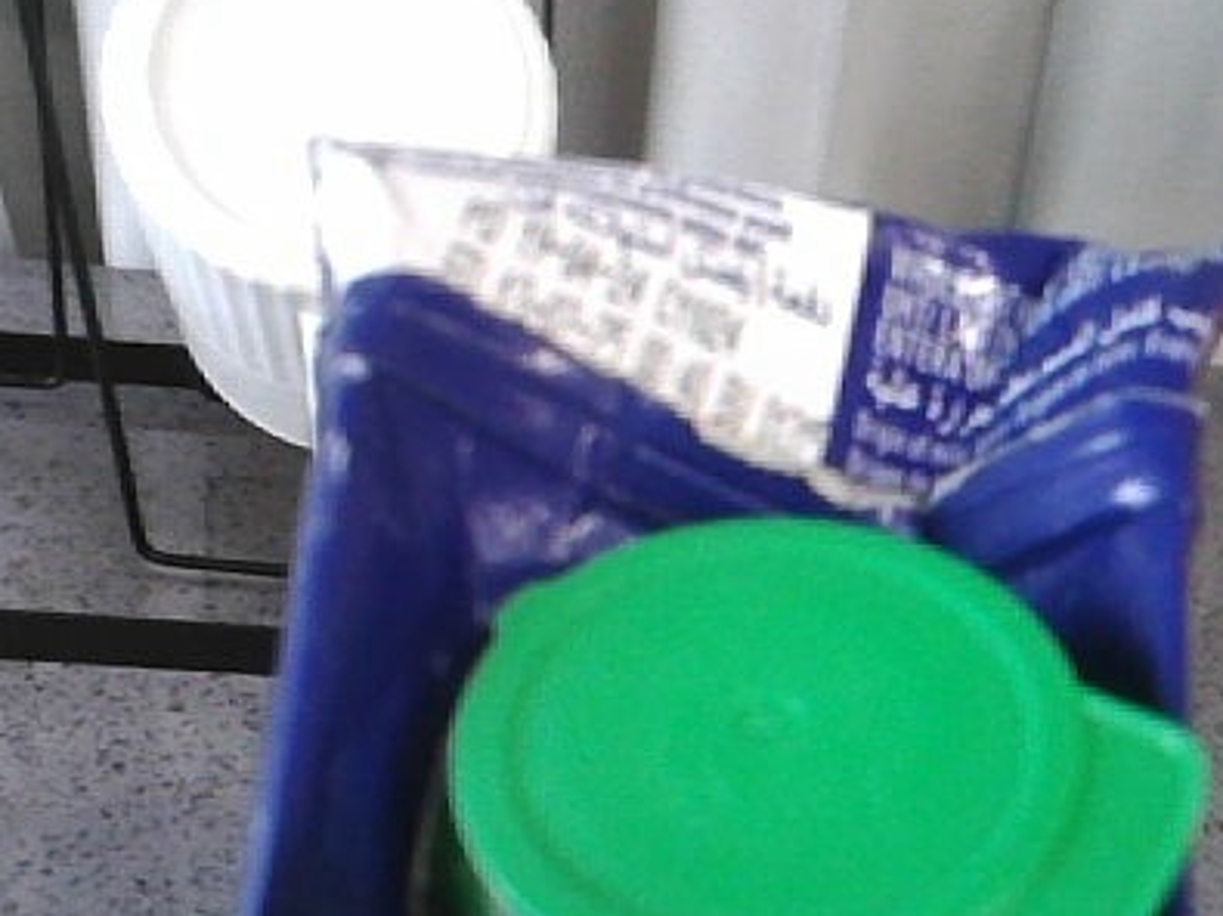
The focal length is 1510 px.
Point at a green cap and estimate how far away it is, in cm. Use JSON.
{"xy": [800, 796], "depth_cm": 6.9}
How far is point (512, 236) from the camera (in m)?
0.084
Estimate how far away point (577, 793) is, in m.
0.069
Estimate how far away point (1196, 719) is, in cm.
38.0
